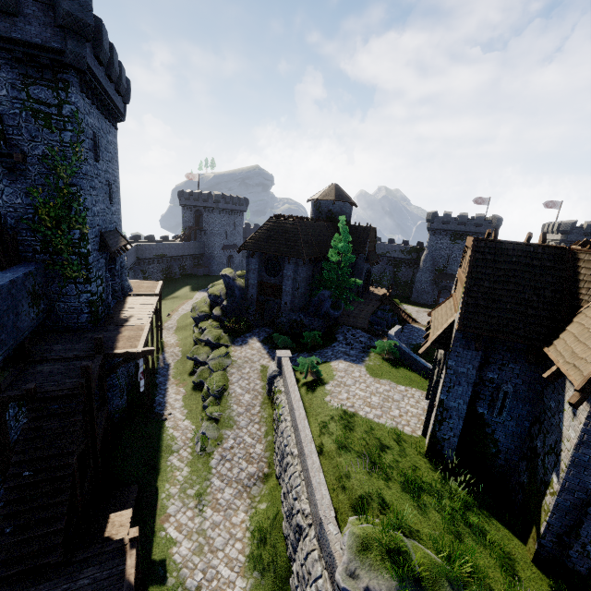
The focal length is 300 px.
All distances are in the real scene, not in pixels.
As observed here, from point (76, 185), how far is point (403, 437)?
21051 mm

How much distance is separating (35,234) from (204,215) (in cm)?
5003

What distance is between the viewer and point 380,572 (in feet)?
24.5

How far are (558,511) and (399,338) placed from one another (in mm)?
18453

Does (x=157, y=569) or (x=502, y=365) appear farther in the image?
(x=157, y=569)

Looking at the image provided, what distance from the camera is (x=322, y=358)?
21875 mm

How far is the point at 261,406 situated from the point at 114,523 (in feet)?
32.3

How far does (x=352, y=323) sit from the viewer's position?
28172 mm

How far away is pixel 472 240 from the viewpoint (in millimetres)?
11781

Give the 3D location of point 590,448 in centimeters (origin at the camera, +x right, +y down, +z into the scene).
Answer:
(758, 393, 759)

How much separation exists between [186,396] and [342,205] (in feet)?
91.4

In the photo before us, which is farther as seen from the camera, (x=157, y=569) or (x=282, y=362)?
(x=282, y=362)

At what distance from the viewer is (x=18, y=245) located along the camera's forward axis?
15.8m

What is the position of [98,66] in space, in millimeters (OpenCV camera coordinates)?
(-11342, -13202, 17000)

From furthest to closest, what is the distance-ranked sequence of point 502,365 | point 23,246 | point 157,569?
point 23,246 > point 157,569 > point 502,365

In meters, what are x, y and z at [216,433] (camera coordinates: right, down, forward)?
(-4.76, 8.31, 17.80)

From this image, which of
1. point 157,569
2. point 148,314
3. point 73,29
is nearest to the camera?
point 157,569

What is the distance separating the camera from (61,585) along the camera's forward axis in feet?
27.6

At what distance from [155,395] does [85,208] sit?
44.2 ft

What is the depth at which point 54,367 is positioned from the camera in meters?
13.7

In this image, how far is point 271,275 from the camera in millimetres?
28453

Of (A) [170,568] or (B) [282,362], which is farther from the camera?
(B) [282,362]

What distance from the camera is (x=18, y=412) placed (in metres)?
14.2
